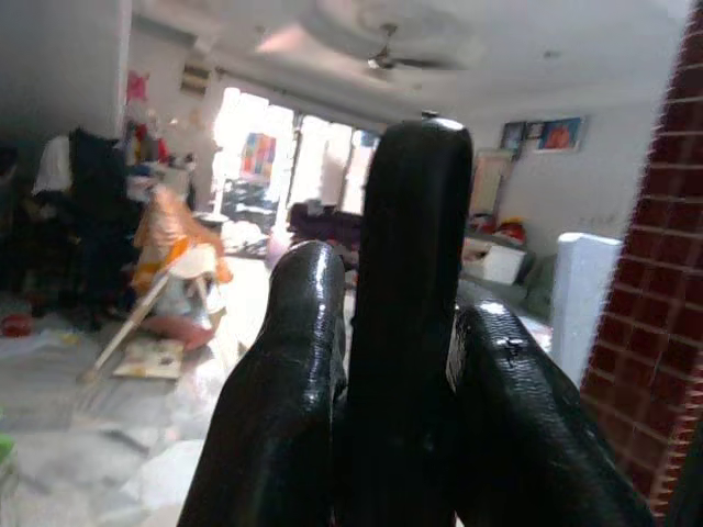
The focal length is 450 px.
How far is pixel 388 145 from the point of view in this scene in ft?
0.22

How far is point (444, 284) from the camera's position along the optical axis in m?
0.07

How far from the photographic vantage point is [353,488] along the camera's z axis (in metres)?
0.07

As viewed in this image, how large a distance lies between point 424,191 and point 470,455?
0.04m

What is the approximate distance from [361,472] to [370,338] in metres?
0.02

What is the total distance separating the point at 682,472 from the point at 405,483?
32.02 inches

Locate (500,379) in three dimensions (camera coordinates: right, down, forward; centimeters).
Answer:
(2.0, 1.6, 6.2)

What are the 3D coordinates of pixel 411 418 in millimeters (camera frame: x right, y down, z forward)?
(8, 23, 65)

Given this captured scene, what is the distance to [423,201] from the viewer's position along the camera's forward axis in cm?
6.3

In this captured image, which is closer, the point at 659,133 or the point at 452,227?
the point at 452,227

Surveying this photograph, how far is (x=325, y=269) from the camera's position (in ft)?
0.28

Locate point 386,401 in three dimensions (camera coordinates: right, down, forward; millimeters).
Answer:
(5, 21, 66)

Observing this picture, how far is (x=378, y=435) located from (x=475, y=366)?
1.8 cm

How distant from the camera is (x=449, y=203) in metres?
0.06

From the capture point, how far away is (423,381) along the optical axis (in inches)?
2.60

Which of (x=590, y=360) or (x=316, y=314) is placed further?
(x=590, y=360)

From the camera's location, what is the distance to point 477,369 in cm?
6.5

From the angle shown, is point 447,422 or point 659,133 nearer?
point 447,422

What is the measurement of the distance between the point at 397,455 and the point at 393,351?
15 millimetres

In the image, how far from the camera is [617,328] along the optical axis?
2.472 feet
